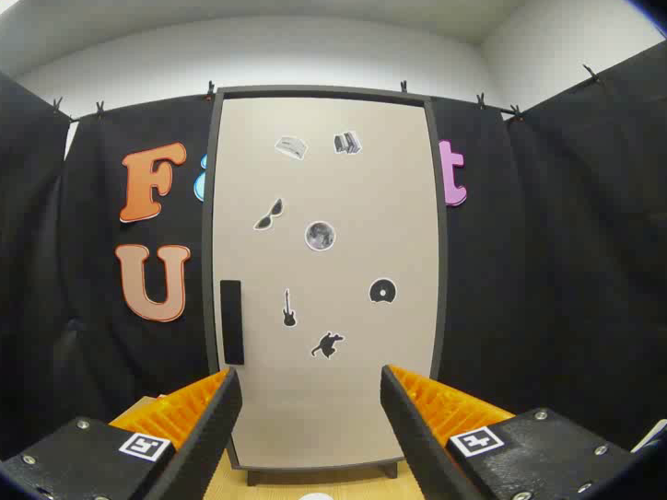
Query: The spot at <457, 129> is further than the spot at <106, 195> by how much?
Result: 24.0 cm
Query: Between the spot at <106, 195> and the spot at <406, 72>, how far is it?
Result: 142.1 cm
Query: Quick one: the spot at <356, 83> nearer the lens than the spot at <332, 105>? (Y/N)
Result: N
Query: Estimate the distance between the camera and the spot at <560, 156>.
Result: 82.7 cm
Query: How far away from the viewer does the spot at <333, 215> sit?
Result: 43.3 cm
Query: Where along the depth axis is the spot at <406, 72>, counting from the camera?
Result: 115.2 cm
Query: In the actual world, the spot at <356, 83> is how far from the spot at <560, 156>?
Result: 89.4 cm
